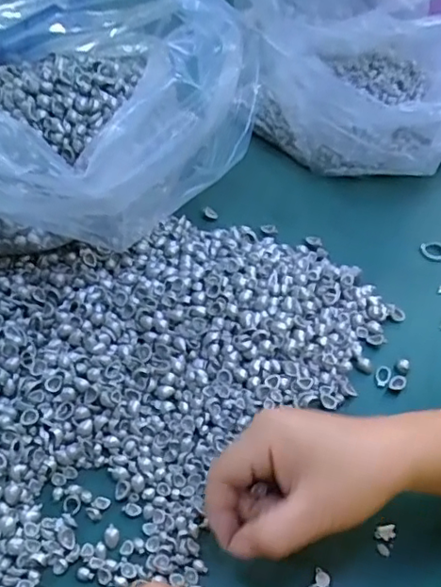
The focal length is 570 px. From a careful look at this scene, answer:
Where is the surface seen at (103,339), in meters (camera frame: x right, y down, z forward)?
(-0.085, 0.035, 0.400)

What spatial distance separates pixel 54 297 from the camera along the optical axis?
0.428 m

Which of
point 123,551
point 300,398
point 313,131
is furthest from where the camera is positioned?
point 313,131

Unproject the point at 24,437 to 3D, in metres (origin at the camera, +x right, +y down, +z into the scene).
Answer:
(-0.122, 0.091, 0.336)

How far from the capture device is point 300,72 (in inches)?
21.56

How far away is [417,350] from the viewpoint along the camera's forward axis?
441 millimetres

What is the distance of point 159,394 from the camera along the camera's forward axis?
0.386 meters

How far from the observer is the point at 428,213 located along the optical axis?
0.554 metres

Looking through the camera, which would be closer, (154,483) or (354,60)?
(154,483)

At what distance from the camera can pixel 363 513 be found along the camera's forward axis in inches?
11.06

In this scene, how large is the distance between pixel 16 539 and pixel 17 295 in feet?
0.609

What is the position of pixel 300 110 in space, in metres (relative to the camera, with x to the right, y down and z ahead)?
(0.071, -0.163, 0.566)

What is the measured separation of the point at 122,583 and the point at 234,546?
0.071 metres

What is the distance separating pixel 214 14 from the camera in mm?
467

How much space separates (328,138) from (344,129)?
0.017 m

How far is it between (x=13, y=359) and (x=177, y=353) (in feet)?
0.375

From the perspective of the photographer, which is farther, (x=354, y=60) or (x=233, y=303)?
(x=354, y=60)

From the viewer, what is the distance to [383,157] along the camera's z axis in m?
0.563

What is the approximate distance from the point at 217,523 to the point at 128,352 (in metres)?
0.148

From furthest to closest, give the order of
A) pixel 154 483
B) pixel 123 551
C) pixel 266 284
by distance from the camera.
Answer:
pixel 266 284
pixel 154 483
pixel 123 551

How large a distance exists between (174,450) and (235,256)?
0.176 m

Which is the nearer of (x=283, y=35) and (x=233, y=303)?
(x=233, y=303)

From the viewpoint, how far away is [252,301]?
1.430 feet
